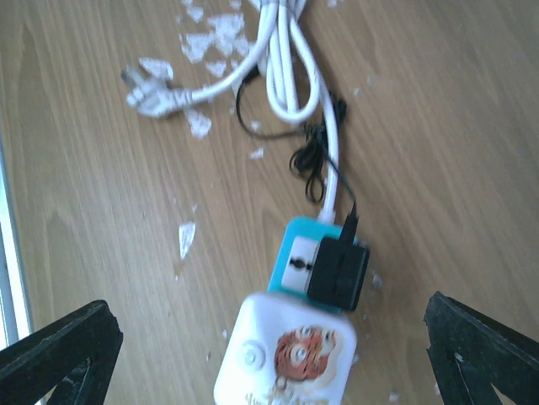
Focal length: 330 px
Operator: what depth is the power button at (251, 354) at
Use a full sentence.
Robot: The distance from the camera to the power button at (251, 354) is 0.15 m.
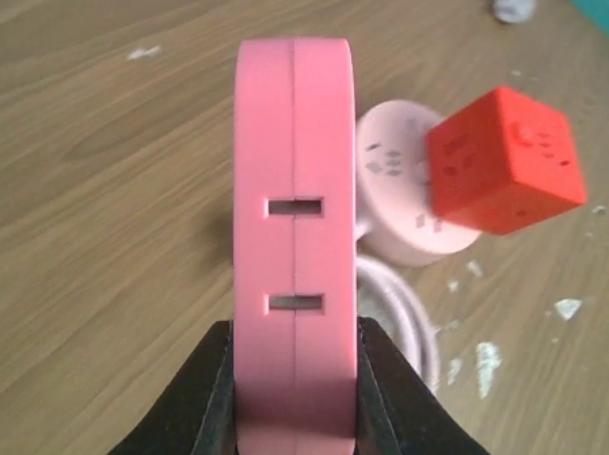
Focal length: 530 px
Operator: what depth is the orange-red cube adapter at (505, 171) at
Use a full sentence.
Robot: The distance from the camera to the orange-red cube adapter at (505, 171) is 0.27 m.
